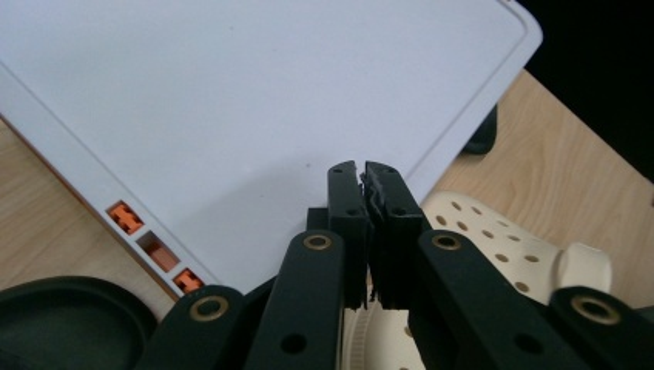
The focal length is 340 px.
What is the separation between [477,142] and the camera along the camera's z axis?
365mm

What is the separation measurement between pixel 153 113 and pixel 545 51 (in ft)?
1.954

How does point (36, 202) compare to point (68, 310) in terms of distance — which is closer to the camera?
point (68, 310)

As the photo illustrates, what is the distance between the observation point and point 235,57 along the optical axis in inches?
5.12

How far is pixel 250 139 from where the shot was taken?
0.385ft

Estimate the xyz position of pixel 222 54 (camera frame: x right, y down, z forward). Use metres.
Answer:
(-0.040, -0.051, 0.129)

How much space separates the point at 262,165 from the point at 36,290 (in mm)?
190

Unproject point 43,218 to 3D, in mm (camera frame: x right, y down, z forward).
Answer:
(-200, 23, 234)

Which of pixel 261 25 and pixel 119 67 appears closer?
pixel 119 67

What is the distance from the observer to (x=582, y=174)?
429 mm

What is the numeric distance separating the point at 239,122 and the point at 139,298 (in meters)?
0.172

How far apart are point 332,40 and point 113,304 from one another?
204mm

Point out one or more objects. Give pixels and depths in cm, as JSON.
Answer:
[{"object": "white box lid", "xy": [233, 116], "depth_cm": 11.9}]

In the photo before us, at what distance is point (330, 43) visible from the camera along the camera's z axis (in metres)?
0.148

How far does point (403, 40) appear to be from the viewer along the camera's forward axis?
0.534ft

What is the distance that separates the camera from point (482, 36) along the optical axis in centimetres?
18.2

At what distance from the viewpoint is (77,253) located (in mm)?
231

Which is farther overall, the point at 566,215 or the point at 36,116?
the point at 566,215
